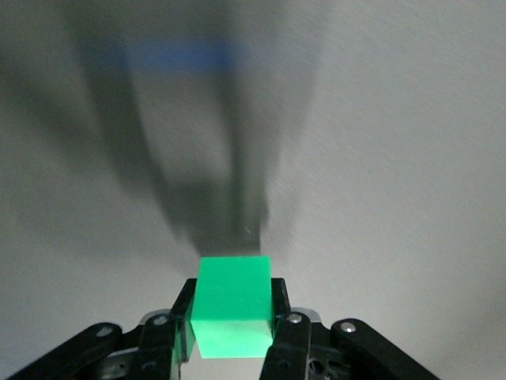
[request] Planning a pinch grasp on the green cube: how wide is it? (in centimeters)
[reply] 3.4 cm
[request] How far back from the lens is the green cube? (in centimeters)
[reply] 13.1 cm
